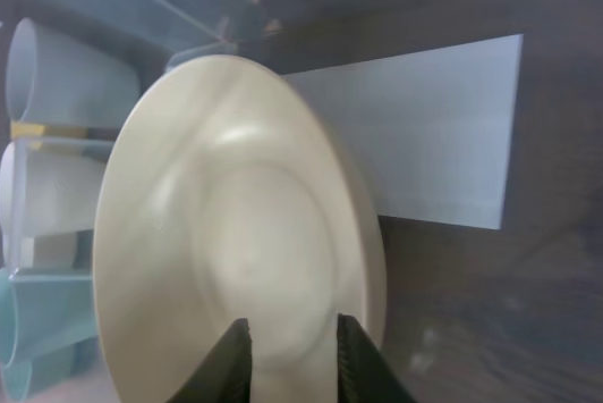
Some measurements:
Input: Is the plate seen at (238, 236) positioned to the left or right of the gripper in this frame?
Output: The lateral correction needed for the plate is to the left.
Input: How far is the plate beyond where the jaws currently end, along the gripper axis? No need to be exact.
Output: The fingertips would draw even with the plate after a forward move of 121 millimeters.
